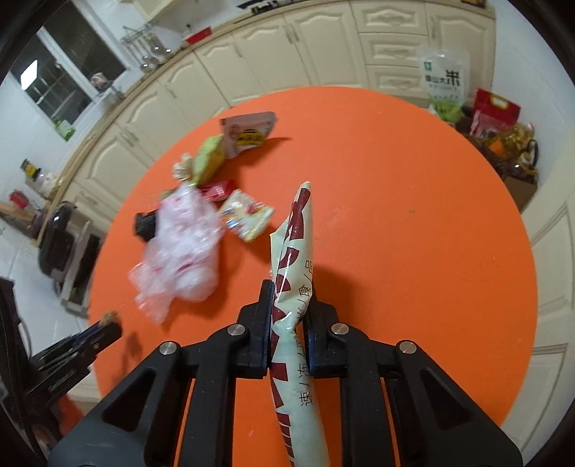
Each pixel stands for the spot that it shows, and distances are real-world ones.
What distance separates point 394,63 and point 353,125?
49.59 inches

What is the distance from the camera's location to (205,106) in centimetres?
153.6

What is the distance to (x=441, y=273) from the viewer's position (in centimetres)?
11.9

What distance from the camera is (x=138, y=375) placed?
50 millimetres

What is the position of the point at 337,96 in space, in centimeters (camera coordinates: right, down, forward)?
(6.8, -17.3, 24.0)

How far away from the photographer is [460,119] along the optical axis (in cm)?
80.3

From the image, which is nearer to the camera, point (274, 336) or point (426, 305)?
point (274, 336)

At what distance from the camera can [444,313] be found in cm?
10.6

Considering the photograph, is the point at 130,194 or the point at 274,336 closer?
the point at 274,336

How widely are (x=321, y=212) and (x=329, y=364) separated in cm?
12.5

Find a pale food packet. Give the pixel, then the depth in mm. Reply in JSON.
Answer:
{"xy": [292, 273], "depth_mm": 98}

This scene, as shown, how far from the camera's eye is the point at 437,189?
14.5 centimetres

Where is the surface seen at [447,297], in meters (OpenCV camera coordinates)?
(0.105, 0.042, 0.110)

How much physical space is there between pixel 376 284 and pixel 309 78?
1.586m

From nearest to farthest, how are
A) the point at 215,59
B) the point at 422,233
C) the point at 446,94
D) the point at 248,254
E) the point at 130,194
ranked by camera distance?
1. the point at 422,233
2. the point at 248,254
3. the point at 130,194
4. the point at 446,94
5. the point at 215,59

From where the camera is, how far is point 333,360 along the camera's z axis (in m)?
0.068

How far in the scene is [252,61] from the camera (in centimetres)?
125.0

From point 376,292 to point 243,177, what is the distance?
17.2 cm
